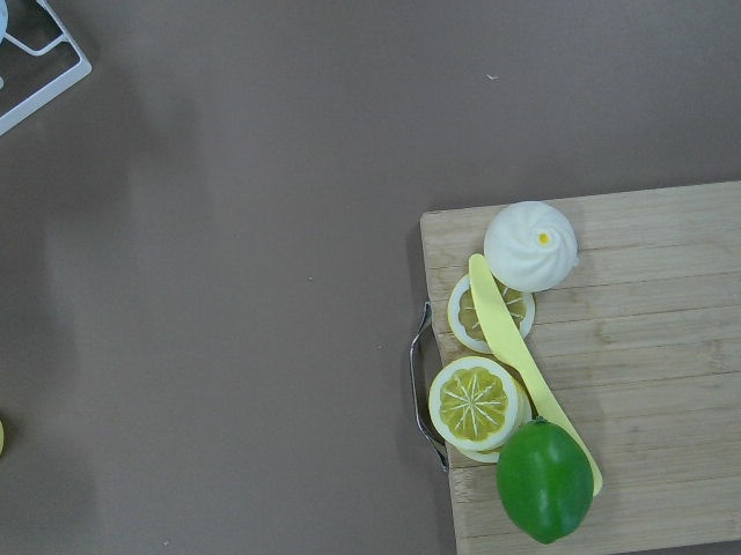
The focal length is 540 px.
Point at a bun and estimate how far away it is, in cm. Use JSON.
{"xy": [532, 245], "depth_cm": 33.4}
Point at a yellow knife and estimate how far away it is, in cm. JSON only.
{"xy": [510, 348], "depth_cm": 35.5}
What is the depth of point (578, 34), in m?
0.405
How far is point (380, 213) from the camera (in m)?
0.391
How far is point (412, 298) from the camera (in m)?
0.382
